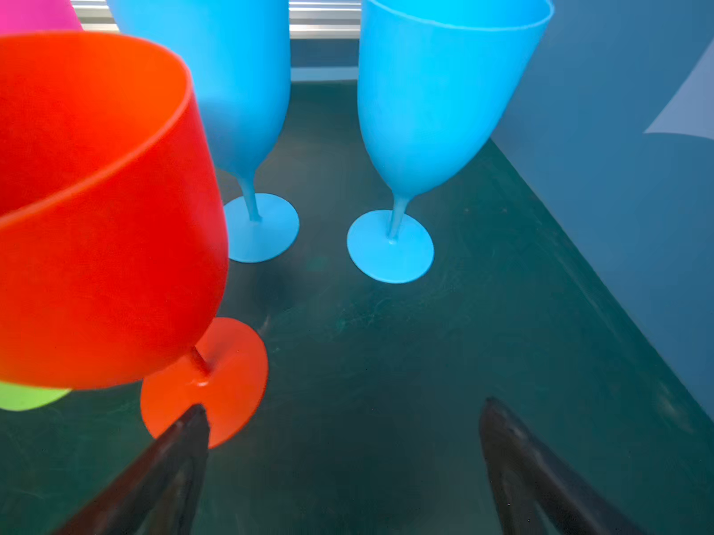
dist the spot at pixel [162, 20] to the spot at pixel [191, 377] in cm? Answer: 17.6 cm
camera to the spot at pixel [305, 184] distance pls
Give it in cm. Answer: 29.5 cm
Give me the direct distance from the spot at pixel [317, 357] to the spot at pixel [305, 184]. Give it in cm. Answer: 16.4 cm
